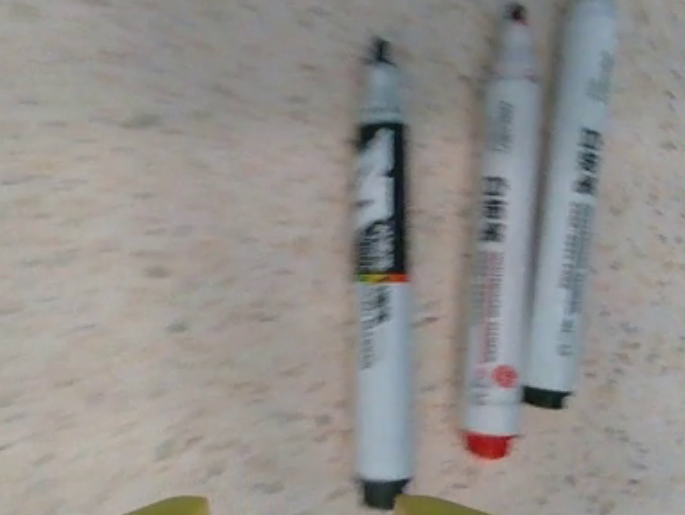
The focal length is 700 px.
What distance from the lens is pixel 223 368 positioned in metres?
0.205

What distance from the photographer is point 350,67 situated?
0.694 ft

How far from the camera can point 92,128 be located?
202mm

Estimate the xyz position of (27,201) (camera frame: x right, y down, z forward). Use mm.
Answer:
(-92, -16, 199)

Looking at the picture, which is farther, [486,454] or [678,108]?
[678,108]

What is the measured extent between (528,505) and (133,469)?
0.119m

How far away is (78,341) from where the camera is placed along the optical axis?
200 millimetres

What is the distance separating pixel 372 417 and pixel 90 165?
4.32 inches

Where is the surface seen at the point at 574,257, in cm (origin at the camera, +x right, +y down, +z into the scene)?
(6.6, 0.0, 20.5)

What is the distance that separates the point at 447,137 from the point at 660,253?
0.075 meters

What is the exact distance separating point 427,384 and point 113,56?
5.30 inches

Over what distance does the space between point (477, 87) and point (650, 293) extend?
0.082m

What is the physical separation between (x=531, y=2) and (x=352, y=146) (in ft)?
0.232

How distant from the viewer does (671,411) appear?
22.2cm

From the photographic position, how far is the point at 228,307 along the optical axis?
205 mm

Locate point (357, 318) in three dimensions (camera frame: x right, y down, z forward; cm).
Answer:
(0.4, 1.8, 20.6)

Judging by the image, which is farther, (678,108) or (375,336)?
(678,108)

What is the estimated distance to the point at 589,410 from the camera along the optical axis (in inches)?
8.59

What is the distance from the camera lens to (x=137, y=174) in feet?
0.665

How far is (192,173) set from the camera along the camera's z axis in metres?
0.205
